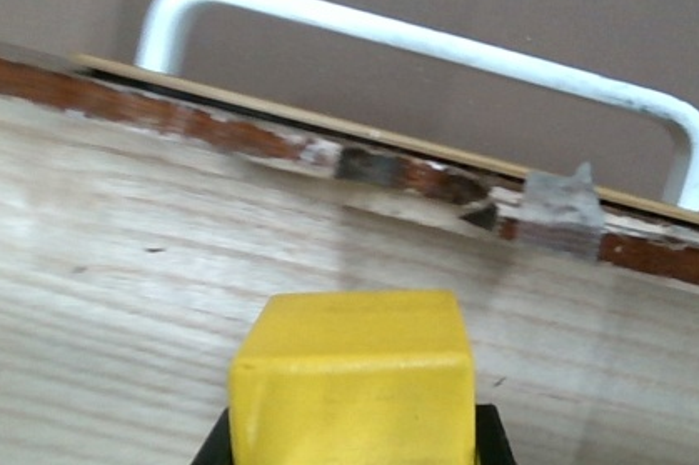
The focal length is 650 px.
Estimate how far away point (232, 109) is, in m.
0.151
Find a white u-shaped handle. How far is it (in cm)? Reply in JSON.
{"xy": [177, 2], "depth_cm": 17.3}
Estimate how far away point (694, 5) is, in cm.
32.0
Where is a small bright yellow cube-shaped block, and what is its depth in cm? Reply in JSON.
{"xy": [352, 407], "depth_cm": 12.7}
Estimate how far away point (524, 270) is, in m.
0.218
